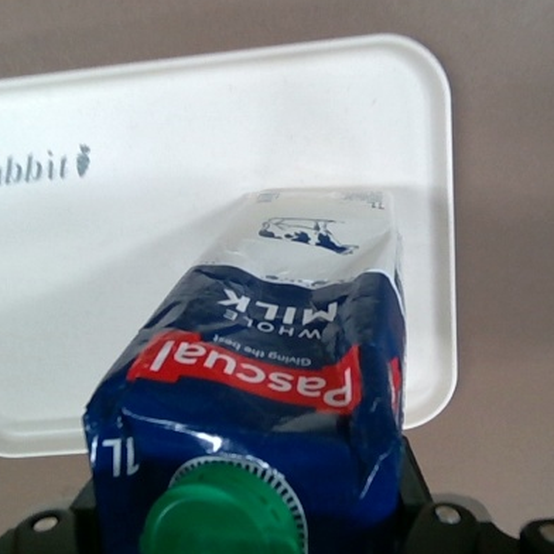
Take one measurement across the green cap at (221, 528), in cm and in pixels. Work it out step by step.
Actual size ~ 2.8 cm
Edge pixels: (144, 528), (297, 528)
Size in the image = 297 - 144 = 153 px
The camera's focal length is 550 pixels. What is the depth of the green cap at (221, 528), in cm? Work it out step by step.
Distance = focal length * actual size / size in the image = 550 * 2.8 / 153 = 10.1 cm
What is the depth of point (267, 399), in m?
0.11
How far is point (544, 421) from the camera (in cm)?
33.0
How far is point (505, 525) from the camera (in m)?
0.35
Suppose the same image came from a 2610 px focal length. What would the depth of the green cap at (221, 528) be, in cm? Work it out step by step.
Distance = focal length * actual size / size in the image = 2610 * 2.8 / 153 = 47.8 cm
